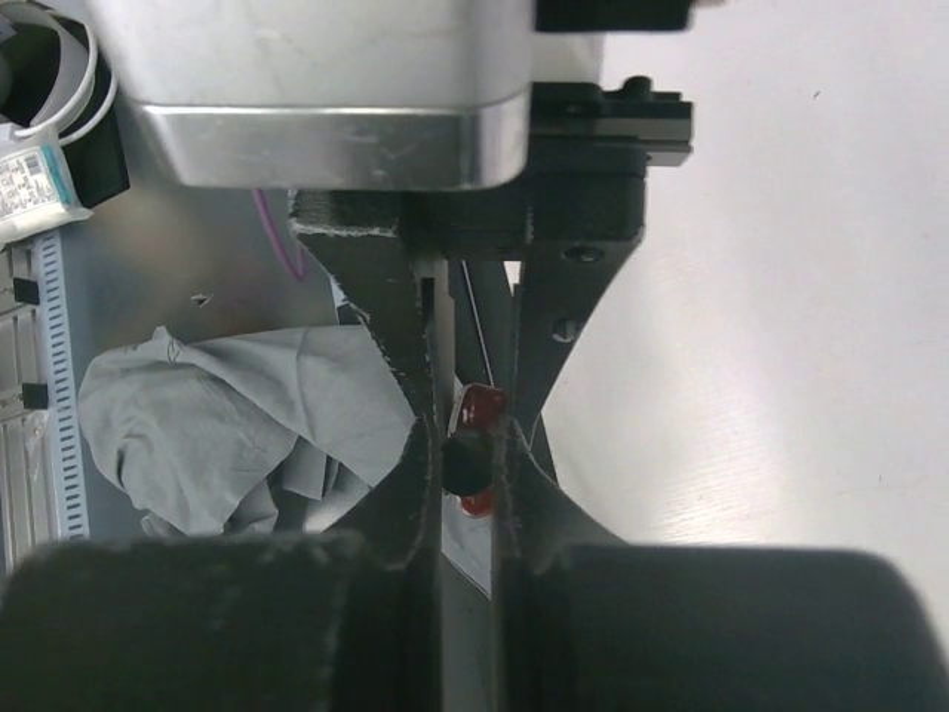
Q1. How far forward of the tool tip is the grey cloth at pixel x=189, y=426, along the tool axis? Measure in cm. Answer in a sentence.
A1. Ignoring sideways offset, the grey cloth at pixel x=189, y=426 is ahead of the fingertips along the approach axis by 17.1 cm.

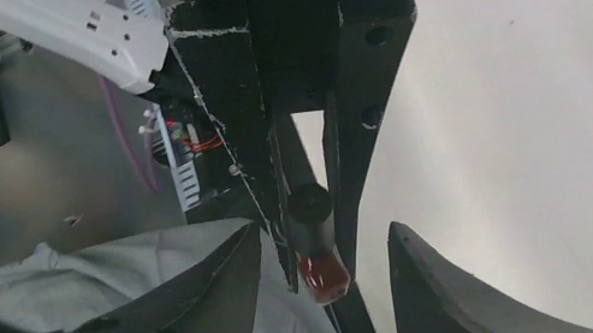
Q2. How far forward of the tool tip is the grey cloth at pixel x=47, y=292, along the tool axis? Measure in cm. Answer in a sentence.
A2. Ignoring sideways offset, the grey cloth at pixel x=47, y=292 is ahead of the fingertips along the approach axis by 12.9 cm.

